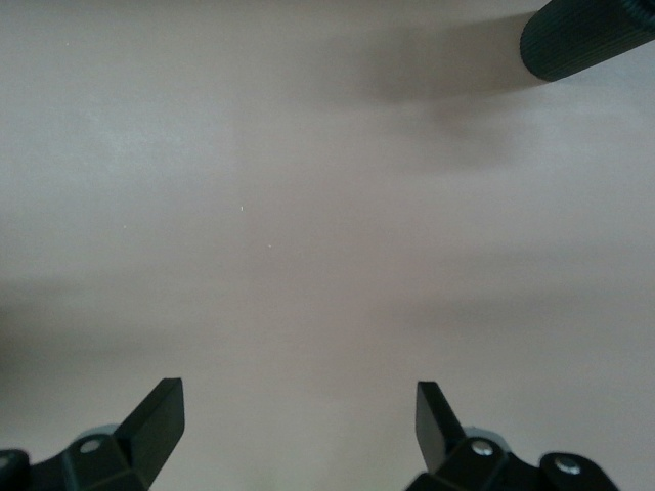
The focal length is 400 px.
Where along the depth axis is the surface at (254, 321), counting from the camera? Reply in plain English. The camera depth at the surface at (254, 321) is 60.6 centimetres.
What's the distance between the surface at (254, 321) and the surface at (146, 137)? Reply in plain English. The 3D distance between the surface at (254, 321) and the surface at (146, 137) comes to 30.9 centimetres.
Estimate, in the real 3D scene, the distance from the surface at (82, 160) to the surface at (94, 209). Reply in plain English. The Euclidean distance from the surface at (82, 160) to the surface at (94, 209) measures 7.1 centimetres.
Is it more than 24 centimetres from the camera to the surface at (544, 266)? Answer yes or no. yes
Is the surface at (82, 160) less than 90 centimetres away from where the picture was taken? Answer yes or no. yes
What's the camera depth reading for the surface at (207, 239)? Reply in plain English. The distance between the lens and the surface at (207, 239) is 58.4 centimetres.
